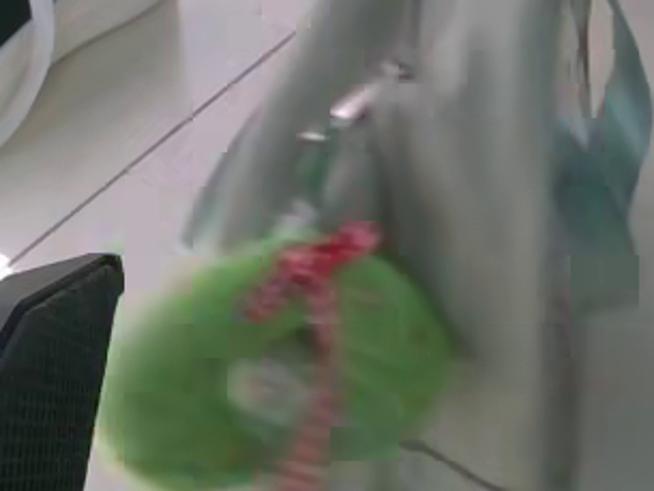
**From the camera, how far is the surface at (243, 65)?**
0.483 m

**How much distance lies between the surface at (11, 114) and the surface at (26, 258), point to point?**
0.091 m

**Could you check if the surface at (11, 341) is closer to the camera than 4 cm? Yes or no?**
No

